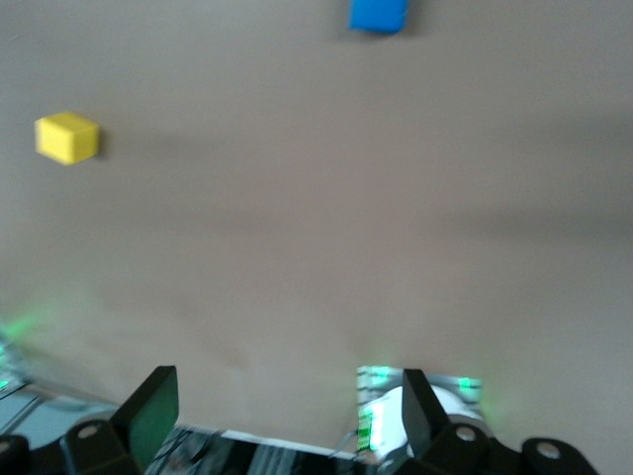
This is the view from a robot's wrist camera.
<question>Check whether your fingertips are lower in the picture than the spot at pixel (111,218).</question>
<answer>yes</answer>
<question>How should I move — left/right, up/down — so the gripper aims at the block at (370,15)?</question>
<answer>right by 0.061 m, up by 0.245 m</answer>
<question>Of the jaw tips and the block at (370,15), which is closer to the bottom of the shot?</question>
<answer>the jaw tips</answer>
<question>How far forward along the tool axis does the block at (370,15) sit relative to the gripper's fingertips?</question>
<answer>0.220 m</answer>
